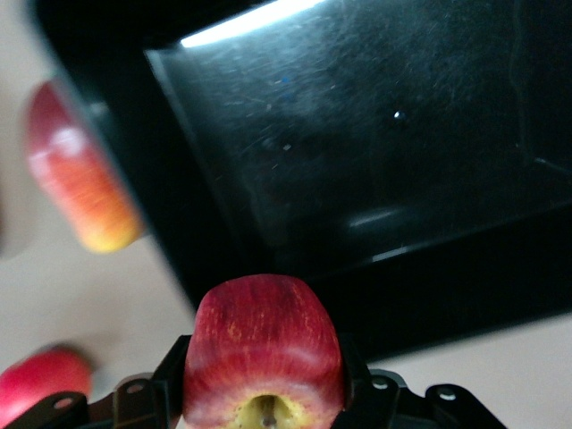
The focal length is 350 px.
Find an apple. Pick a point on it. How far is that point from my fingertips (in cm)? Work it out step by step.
Where the fingertips would meet: at (267, 349), depth ≈ 16.4 cm
Apple: at (264, 354), depth ≈ 11.8 cm
Ahead = object depth - fingertip depth = 11.8 - 16.4 = -4.6 cm
Right of the fingertips ≈ 0.2 cm
Down from the fingertips ≈ -1.6 cm
Straight-line distance = √(ahead² + right² + down²) = √((-4.6)² + 0.2² + (-1.6)²) = 4.9 cm
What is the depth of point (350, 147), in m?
0.262
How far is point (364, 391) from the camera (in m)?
0.108
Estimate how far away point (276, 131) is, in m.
0.258
